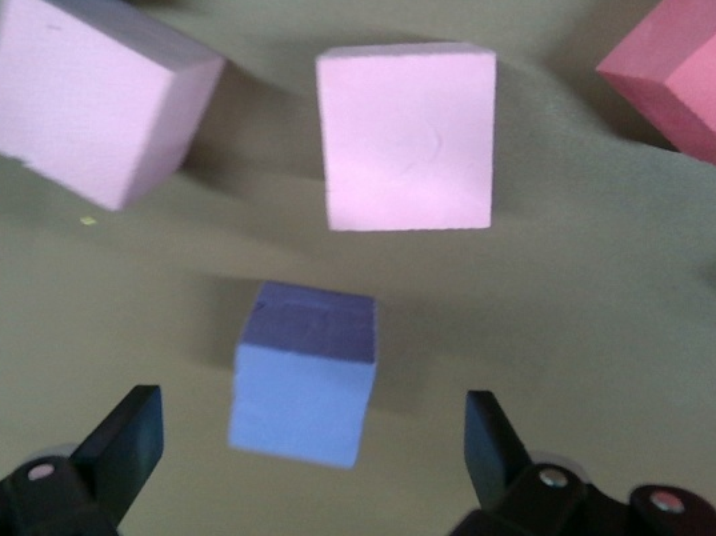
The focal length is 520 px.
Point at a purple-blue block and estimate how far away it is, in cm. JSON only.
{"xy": [306, 352], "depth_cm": 22.1}
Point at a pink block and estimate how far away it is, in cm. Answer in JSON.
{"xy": [95, 92], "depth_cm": 17.9}
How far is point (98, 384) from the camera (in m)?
0.305
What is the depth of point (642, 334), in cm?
27.0
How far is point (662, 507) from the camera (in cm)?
9.3
